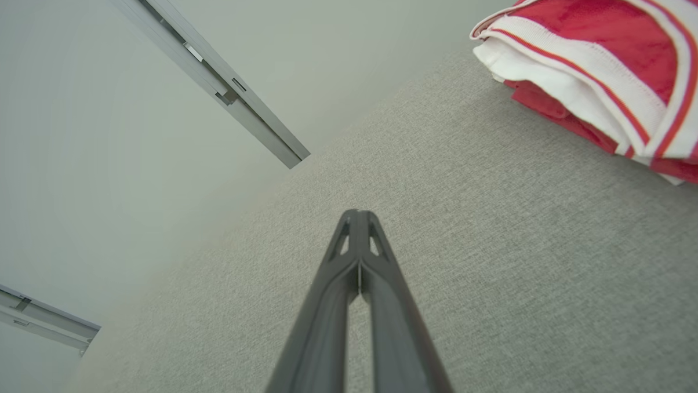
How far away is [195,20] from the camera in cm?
56.2

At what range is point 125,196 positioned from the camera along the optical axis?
0.730 meters

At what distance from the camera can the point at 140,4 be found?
52.8 centimetres

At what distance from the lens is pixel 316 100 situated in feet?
2.246

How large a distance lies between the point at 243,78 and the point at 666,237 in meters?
0.699

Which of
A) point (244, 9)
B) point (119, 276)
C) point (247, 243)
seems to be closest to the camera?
point (247, 243)

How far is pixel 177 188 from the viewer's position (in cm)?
74.4

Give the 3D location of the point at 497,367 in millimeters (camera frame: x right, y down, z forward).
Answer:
(71, 82, 134)

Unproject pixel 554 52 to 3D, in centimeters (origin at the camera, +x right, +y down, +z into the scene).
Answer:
(12.5, -8.8, 17.0)

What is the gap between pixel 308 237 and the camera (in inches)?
11.13

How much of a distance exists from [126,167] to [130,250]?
27.5 centimetres

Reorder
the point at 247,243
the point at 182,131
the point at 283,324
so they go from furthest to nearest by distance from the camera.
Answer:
the point at 182,131 → the point at 247,243 → the point at 283,324

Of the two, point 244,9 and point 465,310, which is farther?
point 244,9

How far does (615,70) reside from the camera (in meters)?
0.147

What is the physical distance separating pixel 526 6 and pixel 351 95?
523mm

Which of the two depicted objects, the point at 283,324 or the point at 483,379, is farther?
the point at 283,324

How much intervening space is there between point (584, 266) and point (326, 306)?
140 mm

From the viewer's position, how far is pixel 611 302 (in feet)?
0.404

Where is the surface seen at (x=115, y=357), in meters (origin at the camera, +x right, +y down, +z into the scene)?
(-0.355, 0.245, 0.419)

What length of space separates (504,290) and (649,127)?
10.6 cm

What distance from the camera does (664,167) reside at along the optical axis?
5.12 inches

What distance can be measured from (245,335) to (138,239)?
2.470 ft
